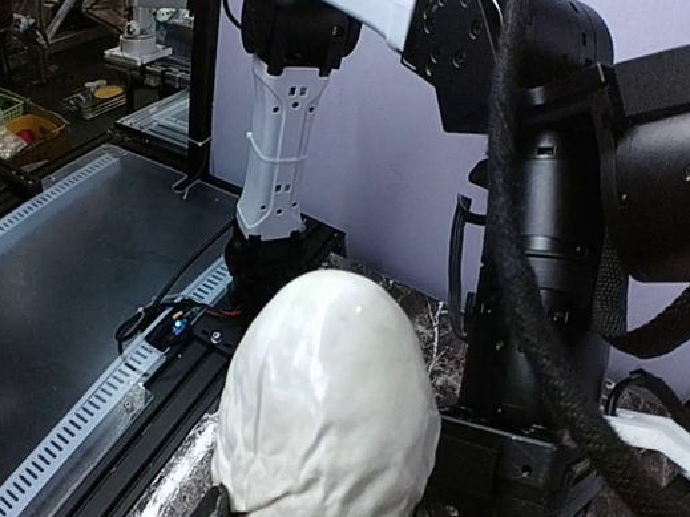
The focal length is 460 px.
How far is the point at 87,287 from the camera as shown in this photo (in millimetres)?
559

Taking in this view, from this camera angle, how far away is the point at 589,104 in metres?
0.130

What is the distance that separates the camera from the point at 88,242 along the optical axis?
62.0 centimetres

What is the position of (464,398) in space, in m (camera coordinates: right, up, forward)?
(0.045, -0.051, 0.160)

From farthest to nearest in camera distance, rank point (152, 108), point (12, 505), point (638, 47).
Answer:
point (152, 108), point (638, 47), point (12, 505)

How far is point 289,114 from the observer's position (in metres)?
0.396

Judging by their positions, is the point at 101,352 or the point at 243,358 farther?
the point at 101,352

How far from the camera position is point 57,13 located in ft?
8.212

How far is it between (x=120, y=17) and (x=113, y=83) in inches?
21.25

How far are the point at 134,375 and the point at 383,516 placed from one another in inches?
19.03

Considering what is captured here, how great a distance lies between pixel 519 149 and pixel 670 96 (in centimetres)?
6.2

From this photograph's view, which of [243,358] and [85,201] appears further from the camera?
[85,201]

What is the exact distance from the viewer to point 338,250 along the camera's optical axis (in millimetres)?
758

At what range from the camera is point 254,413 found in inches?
3.32

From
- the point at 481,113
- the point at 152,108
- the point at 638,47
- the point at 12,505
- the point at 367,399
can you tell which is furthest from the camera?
the point at 152,108

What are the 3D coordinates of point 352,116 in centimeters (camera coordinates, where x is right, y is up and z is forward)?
(1.3, 20.9, 64.8)

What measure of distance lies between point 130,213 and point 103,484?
453mm

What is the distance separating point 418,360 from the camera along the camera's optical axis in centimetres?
9.2

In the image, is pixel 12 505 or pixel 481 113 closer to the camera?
pixel 481 113

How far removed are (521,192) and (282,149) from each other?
0.300m

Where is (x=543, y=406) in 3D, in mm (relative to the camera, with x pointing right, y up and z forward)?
(66, -48, 135)

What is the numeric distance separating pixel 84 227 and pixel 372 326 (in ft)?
2.293

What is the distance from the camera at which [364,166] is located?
2.248 ft
